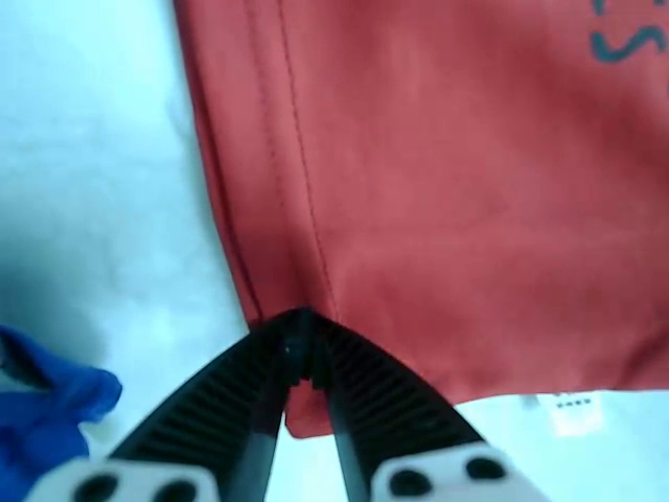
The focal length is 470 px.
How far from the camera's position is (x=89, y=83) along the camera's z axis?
103 millimetres

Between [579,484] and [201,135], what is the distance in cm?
15.0

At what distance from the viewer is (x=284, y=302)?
0.127m

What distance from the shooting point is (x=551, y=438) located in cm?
14.5

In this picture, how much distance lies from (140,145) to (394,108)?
62mm

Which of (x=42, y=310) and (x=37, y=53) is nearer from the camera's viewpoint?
(x=37, y=53)

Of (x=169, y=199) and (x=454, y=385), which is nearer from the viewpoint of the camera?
(x=169, y=199)

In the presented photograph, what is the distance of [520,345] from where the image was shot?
14.6 centimetres

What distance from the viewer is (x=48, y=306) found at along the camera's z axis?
12.2 centimetres

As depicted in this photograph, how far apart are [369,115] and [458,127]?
0.025 meters

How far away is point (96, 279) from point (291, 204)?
5.3cm

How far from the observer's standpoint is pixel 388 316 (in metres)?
0.136

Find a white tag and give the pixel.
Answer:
[571,410]

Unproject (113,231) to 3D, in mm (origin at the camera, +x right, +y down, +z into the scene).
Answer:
(-53, -5, 115)

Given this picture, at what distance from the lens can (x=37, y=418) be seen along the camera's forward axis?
0.100 meters

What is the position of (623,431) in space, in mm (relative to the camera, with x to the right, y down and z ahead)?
(88, 55, 144)

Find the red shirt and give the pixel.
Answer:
(450, 208)

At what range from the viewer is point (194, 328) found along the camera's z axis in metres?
0.125
